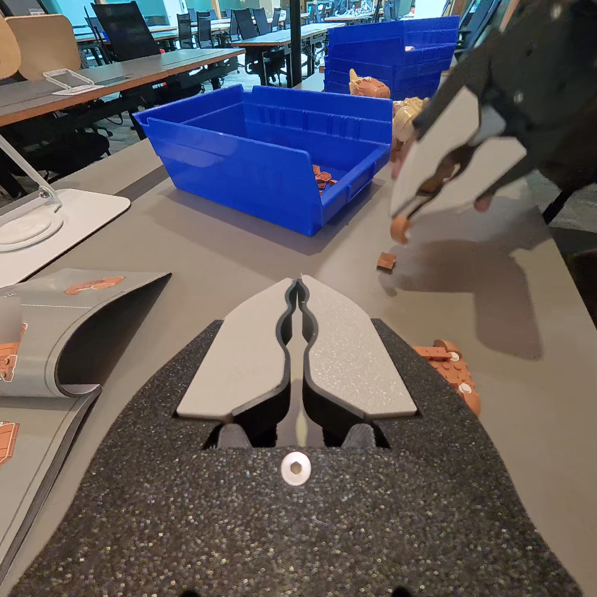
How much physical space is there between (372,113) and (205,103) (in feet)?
0.88

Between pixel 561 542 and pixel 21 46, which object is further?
pixel 21 46

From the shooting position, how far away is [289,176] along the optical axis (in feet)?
0.85

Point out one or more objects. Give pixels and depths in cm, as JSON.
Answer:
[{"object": "desk", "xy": [258, 252], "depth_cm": 30.2}]

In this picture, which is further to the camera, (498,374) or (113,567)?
(498,374)

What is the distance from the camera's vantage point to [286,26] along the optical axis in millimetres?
4597

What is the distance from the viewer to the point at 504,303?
23.9cm

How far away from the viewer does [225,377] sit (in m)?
0.07

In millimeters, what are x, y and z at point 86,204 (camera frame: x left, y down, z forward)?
(325, -145, 384)

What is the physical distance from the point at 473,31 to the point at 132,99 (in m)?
3.94

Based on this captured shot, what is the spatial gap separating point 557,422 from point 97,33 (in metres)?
5.25

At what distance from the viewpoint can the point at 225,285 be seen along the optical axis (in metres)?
0.27

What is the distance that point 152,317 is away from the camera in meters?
0.24

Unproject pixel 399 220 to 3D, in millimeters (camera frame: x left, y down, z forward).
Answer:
(-86, -67, 215)

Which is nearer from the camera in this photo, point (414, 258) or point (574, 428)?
point (574, 428)

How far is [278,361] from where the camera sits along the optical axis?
78 millimetres

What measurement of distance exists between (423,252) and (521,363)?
0.14 metres

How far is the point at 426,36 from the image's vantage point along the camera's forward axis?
0.68 m
